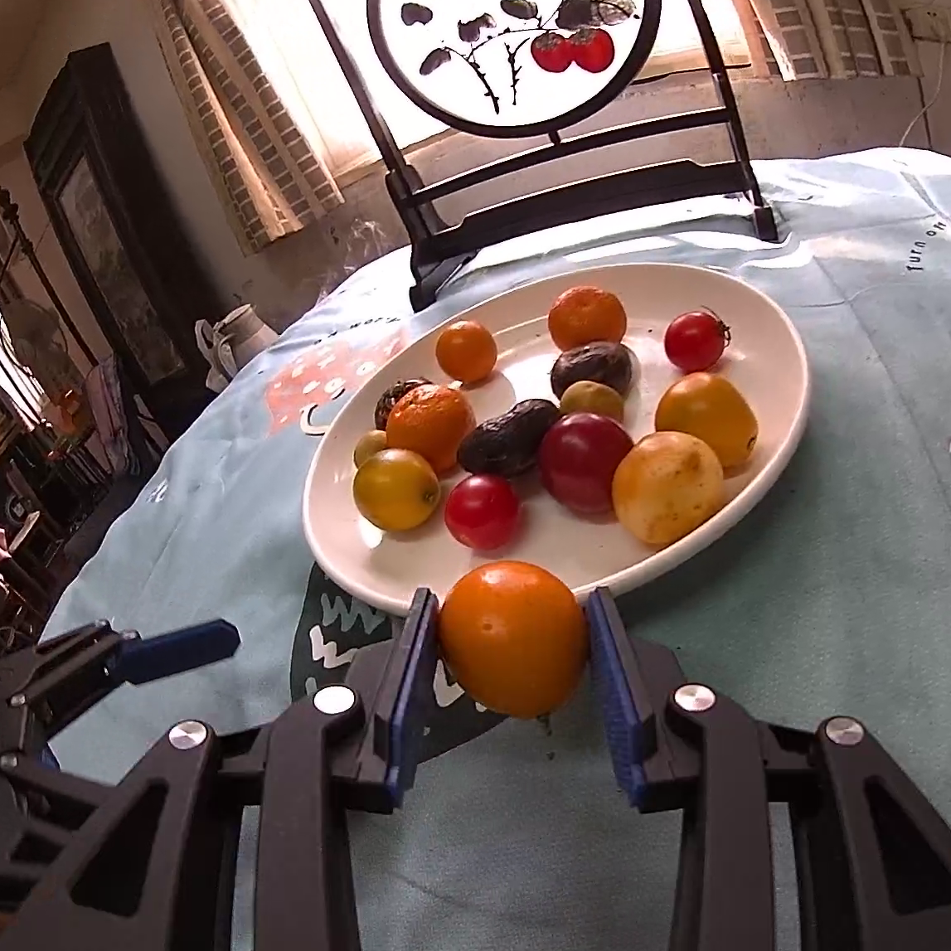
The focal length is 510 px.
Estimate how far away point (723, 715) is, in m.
0.07
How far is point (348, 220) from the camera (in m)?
1.17
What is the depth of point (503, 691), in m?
0.11
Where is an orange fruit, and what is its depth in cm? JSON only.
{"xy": [516, 646], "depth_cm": 10.5}
